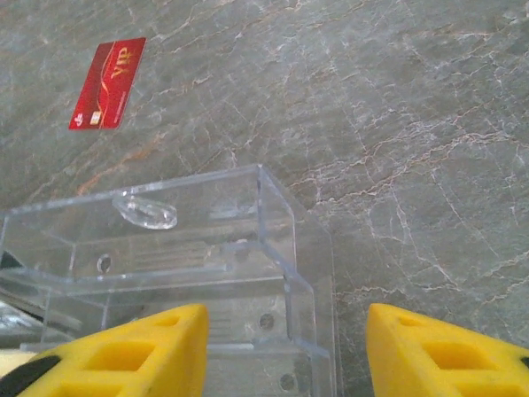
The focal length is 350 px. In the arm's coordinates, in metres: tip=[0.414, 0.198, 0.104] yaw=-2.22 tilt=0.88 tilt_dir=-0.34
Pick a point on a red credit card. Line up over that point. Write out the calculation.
Red credit card: pixel (105, 91)
Where the gripper would land: (348, 322)
Gap right in the image ~ -0.186 m
Gap up in the image ~ 0.176 m
Image right, in the arm's axes = (cos(yaw), sin(yaw)) = (cos(-2.22), sin(-2.22)) = (-0.605, -0.797)
Image up, in the arm's axes = (-sin(yaw), cos(yaw)) = (0.797, -0.605)
Move = gap right * image right + gap up * image up = -0.186 * (-0.605, -0.797) + 0.176 * (0.797, -0.605) = (0.253, 0.042) m
Goal = tip + move = (0.414, 0.198) + (0.253, 0.042) = (0.667, 0.240) m
Distance to move = sqrt(0.253**2 + 0.042**2) = 0.256 m
Lined up to begin with (within 0.02 m)? 0.256 >= 0.02, so no
